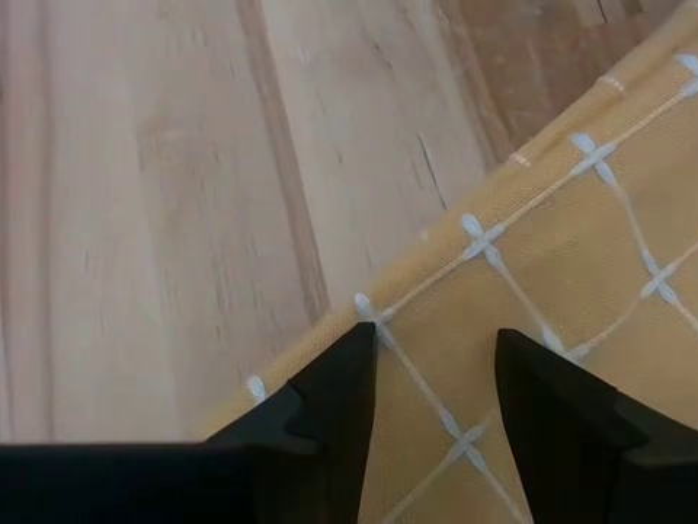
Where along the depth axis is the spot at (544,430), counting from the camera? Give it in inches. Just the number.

3.0

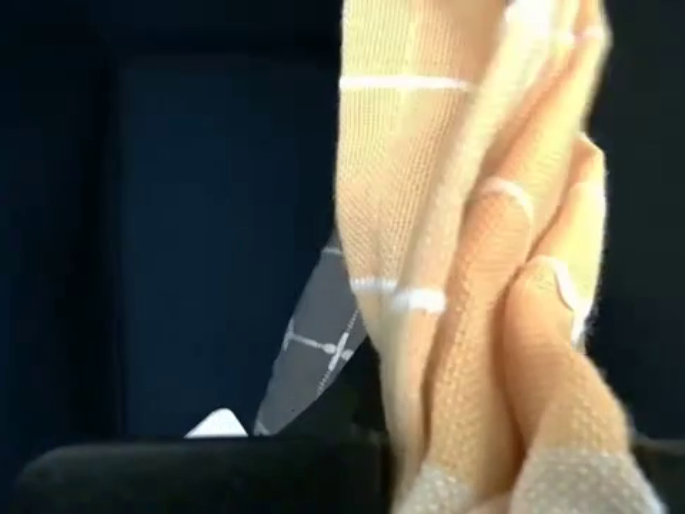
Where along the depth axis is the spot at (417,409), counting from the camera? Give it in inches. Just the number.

2.6

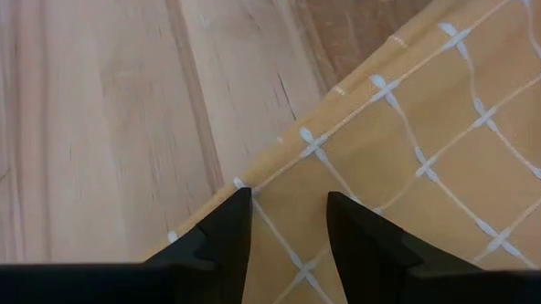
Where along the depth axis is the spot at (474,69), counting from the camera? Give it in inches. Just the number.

4.8

